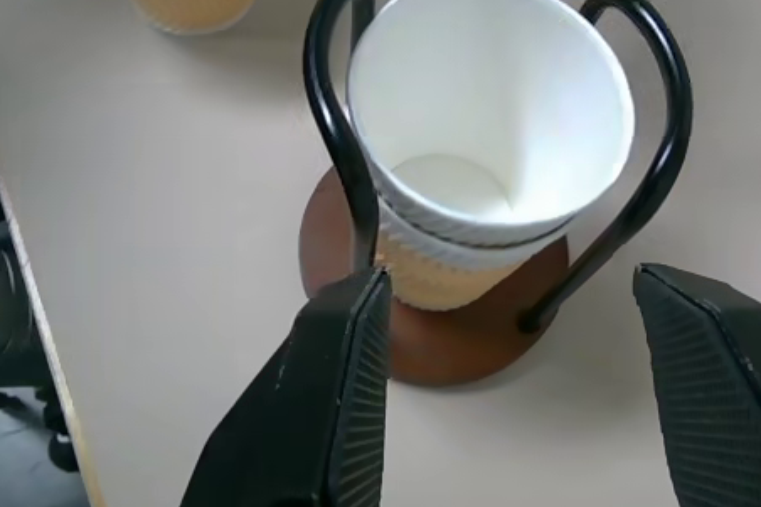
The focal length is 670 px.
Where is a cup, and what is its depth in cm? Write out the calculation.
Position in the image: (527, 7)
Endpoints: (322, 137), (680, 169)
Span in the image = √((680 − 322)² + (169 − 137)²) = 359 px
Physical span ≈ 8.9 cm
Depth = focal length × physical span / span in the image = 670 × 8.9 / 359 = 16.6 cm
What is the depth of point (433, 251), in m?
0.180
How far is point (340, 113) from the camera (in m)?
0.153
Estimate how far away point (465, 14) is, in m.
0.188
